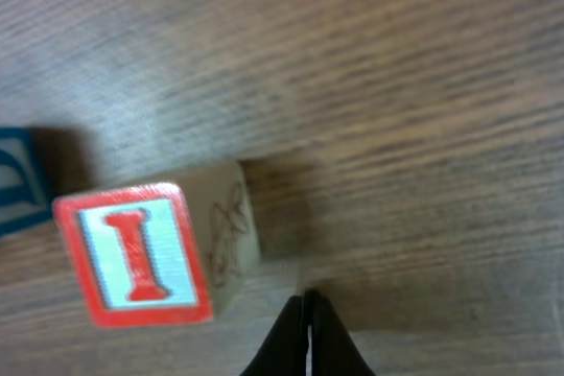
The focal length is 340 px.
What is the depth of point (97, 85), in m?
0.095
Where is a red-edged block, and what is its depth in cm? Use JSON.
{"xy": [126, 228], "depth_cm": 6.4}
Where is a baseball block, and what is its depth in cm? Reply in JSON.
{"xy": [15, 197], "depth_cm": 9.3}
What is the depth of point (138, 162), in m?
0.098
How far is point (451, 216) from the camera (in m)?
0.085
